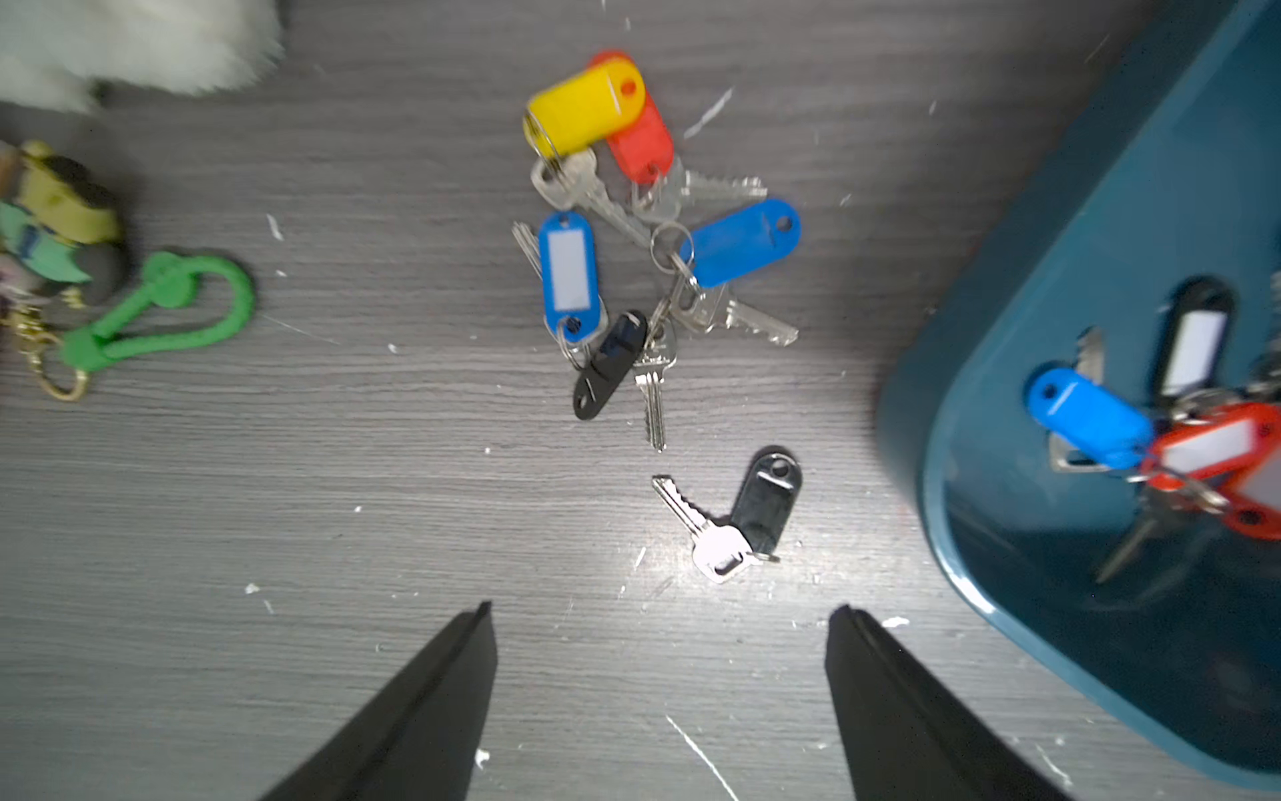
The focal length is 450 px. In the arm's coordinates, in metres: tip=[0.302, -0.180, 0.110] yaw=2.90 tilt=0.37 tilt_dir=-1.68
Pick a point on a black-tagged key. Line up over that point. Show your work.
Black-tagged key: pixel (620, 348)
Spot straight below the gripper: (661, 486)
Gap right in the picture ≈ -0.015 m
Gap up in the picture ≈ 0.056 m
Picture right, in the arm's axes = (cos(yaw), sin(yaw)) = (cos(2.90), sin(2.90)) = (-0.971, 0.239)
Picture up, in the arm's axes = (-sin(yaw), cos(yaw)) = (-0.239, -0.971)
Move = gap right × picture right + gap up × picture up = -0.015 × (-0.971, 0.239) + 0.056 × (-0.239, -0.971) = (0.001, -0.058) m
Goal = tip + move = (0.302, -0.180) + (0.001, -0.058) = (0.303, -0.238) m
Length of the move = √(0.001² + (-0.058)²) = 0.058 m
Lined up before the move (within 0.02 m)? 0.058 ≥ 0.02, so no
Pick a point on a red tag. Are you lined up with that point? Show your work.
Red tag: pixel (642, 145)
Spot straight below the gripper: (661, 486)
Gap right in the picture ≈ -0.006 m
Gap up in the picture ≈ 0.128 m
Picture right, in the arm's axes = (cos(yaw), sin(yaw)) = (cos(2.90), sin(2.90)) = (-0.971, 0.239)
Picture up, in the arm's axes = (-sin(yaw), cos(yaw)) = (-0.239, -0.971)
Move = gap right × picture right + gap up × picture up = -0.006 × (-0.971, 0.239) + 0.128 × (-0.239, -0.971) = (-0.025, -0.126) m
Goal = tip + move = (0.302, -0.180) + (-0.025, -0.126) = (0.277, -0.306) m
Length of the move = √((-0.025)² + (-0.126)²) = 0.128 m
Lined up (within 0.02 m)? 0.128 ≥ 0.02, so no
